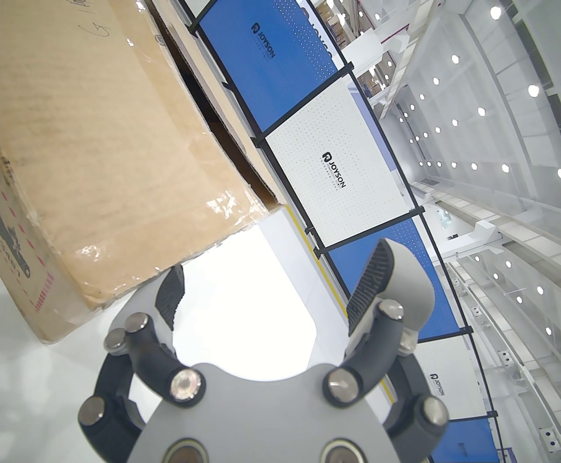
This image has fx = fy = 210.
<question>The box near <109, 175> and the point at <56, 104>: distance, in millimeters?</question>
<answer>49 mm</answer>
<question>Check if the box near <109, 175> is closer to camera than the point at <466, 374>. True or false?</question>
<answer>true</answer>
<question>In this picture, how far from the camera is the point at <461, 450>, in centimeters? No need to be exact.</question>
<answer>255 cm</answer>
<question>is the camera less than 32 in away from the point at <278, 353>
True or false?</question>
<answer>true</answer>
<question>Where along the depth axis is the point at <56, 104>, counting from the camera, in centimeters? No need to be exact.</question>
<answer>10 cm</answer>
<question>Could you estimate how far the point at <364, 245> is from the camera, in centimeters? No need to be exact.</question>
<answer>236 cm</answer>
